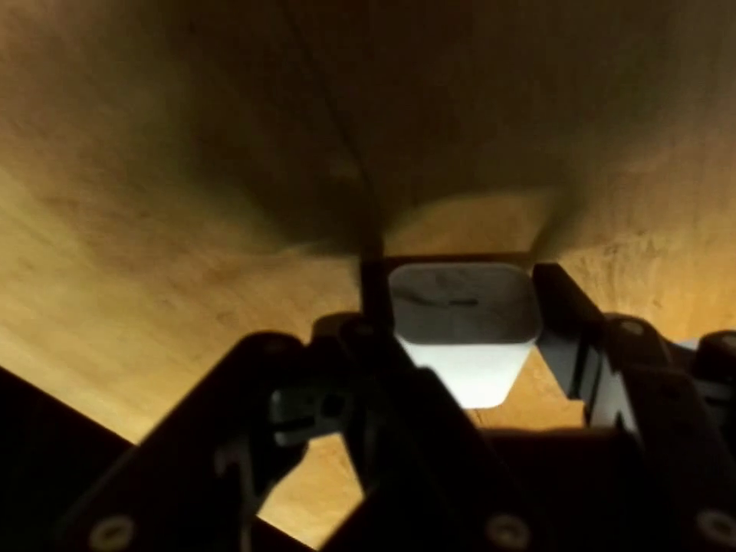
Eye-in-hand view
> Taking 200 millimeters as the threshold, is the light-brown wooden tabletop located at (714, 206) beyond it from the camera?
no
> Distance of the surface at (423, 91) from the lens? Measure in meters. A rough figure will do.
around 0.12 meters
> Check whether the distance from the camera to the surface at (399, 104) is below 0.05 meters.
no
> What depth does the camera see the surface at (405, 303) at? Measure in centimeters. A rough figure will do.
around 15 centimeters
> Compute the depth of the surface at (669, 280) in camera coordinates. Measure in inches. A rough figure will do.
around 7 inches
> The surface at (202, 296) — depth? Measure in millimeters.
around 173 millimeters
